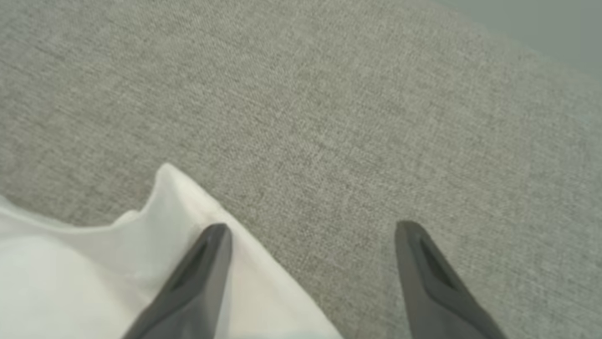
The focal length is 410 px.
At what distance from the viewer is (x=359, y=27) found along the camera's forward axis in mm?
156

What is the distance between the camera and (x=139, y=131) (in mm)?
122

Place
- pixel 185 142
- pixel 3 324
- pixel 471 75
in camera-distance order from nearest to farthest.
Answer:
pixel 3 324 → pixel 185 142 → pixel 471 75

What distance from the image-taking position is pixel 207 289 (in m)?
0.08

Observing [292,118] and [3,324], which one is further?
[292,118]

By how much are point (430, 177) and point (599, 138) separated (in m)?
0.07

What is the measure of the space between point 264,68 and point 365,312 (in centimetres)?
8.4

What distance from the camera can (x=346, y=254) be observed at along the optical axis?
0.12 metres

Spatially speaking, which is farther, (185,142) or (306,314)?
(185,142)

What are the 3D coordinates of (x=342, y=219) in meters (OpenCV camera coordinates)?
(0.012, 0.015, 0.120)

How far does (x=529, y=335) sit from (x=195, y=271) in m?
0.10

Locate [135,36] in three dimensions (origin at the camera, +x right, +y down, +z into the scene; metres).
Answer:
(-0.054, -0.043, 0.137)

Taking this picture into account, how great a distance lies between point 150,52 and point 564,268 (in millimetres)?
147

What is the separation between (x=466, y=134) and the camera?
14.0 cm

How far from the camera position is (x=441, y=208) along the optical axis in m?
0.13

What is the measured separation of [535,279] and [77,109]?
0.15 m

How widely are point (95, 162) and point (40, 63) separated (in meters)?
0.04

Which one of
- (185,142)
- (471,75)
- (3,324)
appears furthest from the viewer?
(471,75)

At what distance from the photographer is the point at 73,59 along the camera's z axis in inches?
5.11

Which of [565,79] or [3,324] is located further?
[565,79]

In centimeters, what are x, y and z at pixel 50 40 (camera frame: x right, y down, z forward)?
(-8.0, -4.1, 13.1)

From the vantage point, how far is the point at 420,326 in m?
0.09

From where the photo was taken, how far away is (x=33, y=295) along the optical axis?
9.5 centimetres
